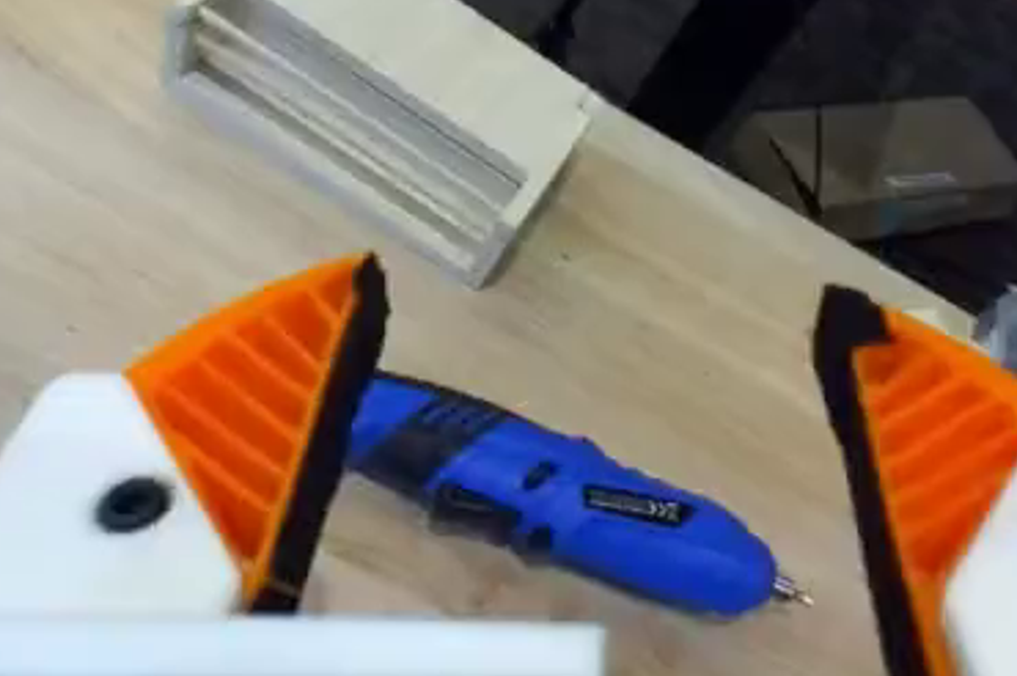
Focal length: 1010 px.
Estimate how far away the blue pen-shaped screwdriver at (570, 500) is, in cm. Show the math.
Actual size ≈ 5.1 cm
Endpoints: (547, 562), (593, 444)
Size in the image = √((593 - 547)² + (562 - 444)²) = 127 px
Depth = focal length · actual size / size in the image = 1010 · 5.1 / 127 = 40.6 cm
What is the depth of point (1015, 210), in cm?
228.4
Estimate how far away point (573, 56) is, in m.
1.970
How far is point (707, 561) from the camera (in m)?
0.412
